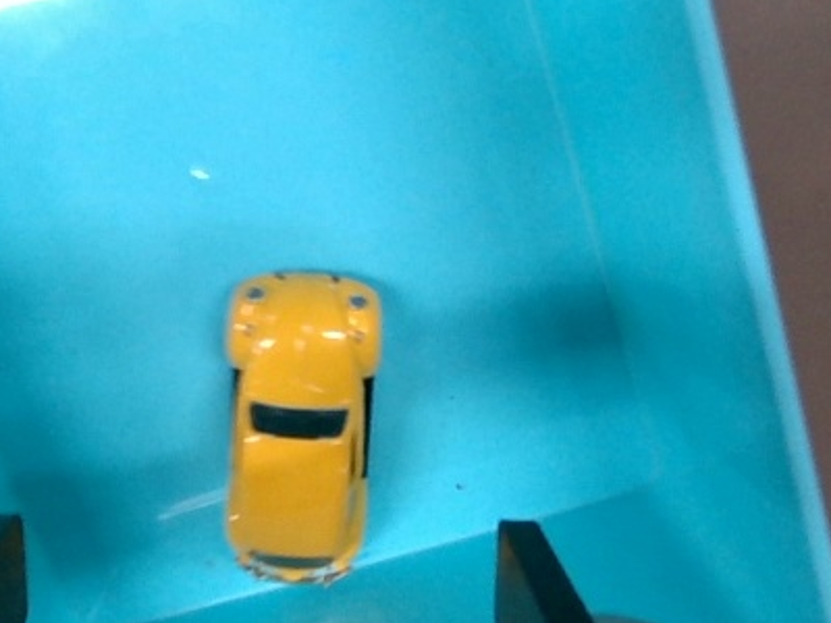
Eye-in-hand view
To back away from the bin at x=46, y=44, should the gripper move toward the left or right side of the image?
right
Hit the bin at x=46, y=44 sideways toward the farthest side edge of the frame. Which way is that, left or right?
right
